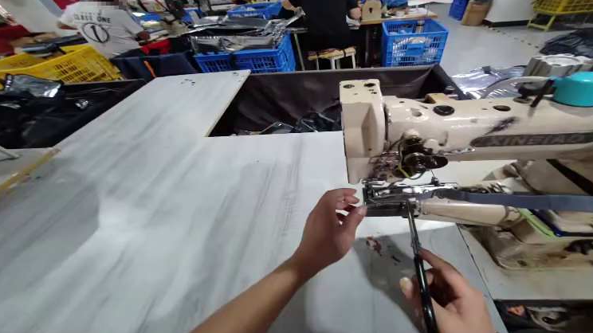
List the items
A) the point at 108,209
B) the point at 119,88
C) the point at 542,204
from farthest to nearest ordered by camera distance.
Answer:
the point at 119,88 > the point at 108,209 > the point at 542,204

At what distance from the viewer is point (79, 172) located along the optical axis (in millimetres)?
891

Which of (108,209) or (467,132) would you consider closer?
(467,132)

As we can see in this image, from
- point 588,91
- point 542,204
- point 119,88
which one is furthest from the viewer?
point 119,88

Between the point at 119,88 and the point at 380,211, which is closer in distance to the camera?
the point at 380,211

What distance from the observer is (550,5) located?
2.66 metres

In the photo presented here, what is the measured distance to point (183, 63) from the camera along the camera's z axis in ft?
6.13

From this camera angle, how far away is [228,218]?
2.072 ft

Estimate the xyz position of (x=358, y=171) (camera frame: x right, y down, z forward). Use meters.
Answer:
(0.083, 0.009, 0.318)

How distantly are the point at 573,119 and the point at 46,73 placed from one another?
3102mm

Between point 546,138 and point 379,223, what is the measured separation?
395 millimetres

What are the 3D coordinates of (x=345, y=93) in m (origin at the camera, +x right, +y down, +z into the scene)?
(0.050, -0.098, 0.235)

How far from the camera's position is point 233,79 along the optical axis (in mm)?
1412

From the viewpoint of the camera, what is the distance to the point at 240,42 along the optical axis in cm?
159.6

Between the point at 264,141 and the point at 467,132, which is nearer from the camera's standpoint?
the point at 467,132

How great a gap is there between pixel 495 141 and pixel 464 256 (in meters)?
0.38

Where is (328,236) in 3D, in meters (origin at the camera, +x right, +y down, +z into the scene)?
(0.045, 0.122, 0.341)

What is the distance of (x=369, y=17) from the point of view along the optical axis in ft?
6.29

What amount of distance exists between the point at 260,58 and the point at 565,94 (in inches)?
72.42

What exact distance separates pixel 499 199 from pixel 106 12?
280.5cm

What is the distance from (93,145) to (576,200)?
1.33 m

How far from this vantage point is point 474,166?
0.62 meters

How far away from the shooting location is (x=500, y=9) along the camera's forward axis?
3.07 m
